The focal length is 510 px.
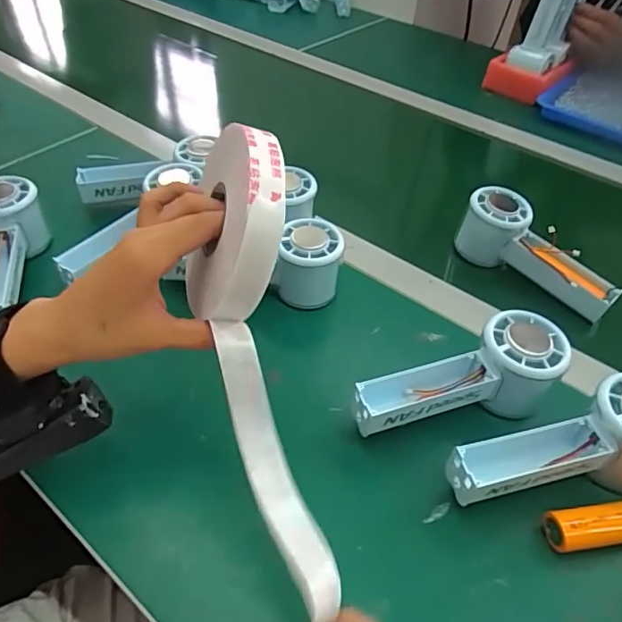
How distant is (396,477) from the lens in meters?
0.35

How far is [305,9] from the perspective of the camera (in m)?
0.98

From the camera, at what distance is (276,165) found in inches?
9.95

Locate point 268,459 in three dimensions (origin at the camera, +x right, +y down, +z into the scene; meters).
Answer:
(-0.022, 0.076, 0.271)

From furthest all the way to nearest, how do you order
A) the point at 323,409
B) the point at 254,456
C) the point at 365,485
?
the point at 323,409 → the point at 365,485 → the point at 254,456

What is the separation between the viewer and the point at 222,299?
26.8 cm

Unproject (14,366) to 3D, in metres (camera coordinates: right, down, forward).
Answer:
(-0.162, 0.030, 0.281)

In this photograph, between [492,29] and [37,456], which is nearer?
[37,456]

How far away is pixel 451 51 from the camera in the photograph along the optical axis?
2.906 ft

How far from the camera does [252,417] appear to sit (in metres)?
0.27

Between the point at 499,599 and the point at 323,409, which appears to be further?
the point at 323,409

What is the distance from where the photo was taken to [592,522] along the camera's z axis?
0.32 meters

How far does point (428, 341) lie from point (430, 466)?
0.11 metres

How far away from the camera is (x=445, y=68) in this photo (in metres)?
0.86

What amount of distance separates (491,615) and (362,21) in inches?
39.40

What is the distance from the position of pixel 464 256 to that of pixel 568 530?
264 mm

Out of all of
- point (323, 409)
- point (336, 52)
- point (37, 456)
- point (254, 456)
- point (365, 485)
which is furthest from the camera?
point (336, 52)

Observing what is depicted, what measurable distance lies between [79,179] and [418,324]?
355 millimetres

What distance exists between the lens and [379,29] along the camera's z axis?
3.110ft

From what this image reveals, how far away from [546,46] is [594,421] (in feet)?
2.08

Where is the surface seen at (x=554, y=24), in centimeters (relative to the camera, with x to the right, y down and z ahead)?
(35.9, -42.2, 71.3)

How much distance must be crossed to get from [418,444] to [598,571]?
0.401 ft
